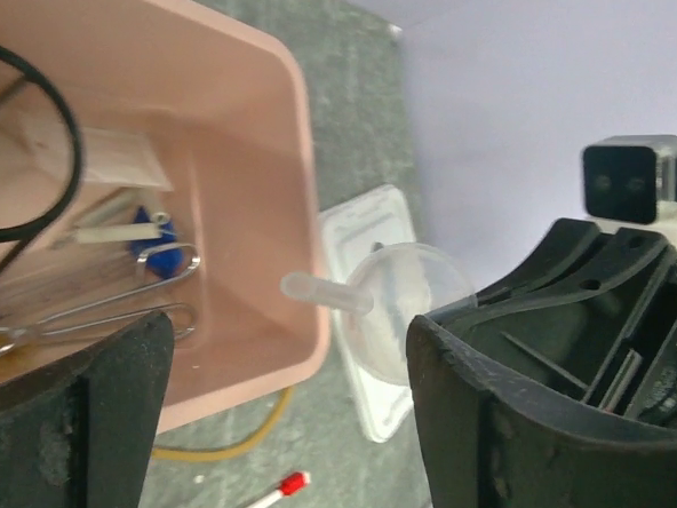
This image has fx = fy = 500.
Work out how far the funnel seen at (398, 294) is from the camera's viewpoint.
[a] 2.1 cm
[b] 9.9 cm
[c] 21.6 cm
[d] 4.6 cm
[c]
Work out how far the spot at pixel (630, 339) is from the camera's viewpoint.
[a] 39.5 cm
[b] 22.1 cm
[b]
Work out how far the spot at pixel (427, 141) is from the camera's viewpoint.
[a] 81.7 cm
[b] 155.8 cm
[a]
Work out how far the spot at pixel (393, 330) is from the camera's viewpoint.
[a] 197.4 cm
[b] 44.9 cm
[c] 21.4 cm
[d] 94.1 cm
[c]
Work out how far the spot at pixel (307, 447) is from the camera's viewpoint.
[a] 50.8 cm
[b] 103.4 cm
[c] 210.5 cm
[a]
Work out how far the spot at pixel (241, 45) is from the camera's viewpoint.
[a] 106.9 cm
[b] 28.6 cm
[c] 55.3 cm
[b]
